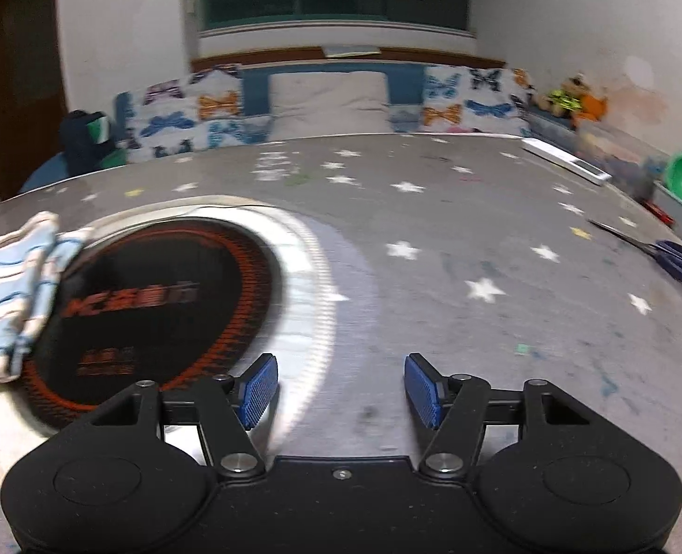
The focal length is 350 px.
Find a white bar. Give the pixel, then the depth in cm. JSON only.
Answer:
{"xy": [566, 161], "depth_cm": 44.6}

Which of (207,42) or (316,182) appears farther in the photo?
(207,42)

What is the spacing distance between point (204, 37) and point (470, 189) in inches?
92.28

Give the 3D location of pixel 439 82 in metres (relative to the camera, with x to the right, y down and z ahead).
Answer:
(0.540, -1.069, 1.650)

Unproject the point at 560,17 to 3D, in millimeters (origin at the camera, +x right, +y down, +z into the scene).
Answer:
(1282, -1523, 1308)

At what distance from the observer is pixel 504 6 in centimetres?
172.3

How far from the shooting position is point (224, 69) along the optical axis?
1.44 m

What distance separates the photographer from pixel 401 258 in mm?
259

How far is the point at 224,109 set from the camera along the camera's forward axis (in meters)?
1.51

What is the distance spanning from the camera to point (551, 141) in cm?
149.6

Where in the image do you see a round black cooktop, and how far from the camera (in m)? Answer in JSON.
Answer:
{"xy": [155, 306], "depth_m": 0.222}

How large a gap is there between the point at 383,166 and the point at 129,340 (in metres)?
0.34

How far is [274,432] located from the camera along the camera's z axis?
15.1 cm

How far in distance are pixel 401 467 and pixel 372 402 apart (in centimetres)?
11.0

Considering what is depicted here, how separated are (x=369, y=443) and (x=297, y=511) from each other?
0.358 feet

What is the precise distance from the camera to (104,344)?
19.1 cm

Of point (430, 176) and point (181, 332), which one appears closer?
point (181, 332)

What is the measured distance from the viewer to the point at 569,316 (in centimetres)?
20.4

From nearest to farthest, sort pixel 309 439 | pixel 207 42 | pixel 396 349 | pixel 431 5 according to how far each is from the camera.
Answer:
pixel 309 439 < pixel 396 349 < pixel 207 42 < pixel 431 5
